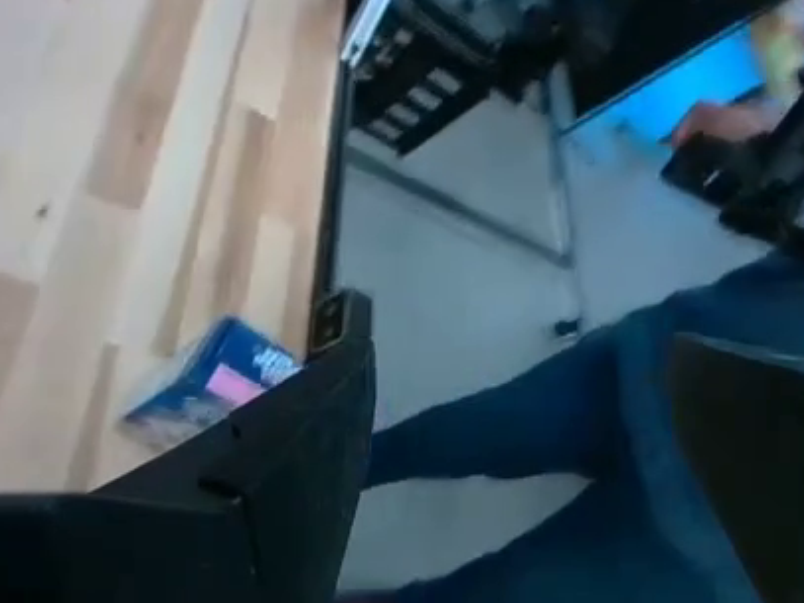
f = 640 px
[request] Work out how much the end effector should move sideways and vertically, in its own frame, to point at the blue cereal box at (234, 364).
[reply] 12.2cm left, 10.6cm down
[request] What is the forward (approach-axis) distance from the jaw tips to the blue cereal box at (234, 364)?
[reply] 18.6cm
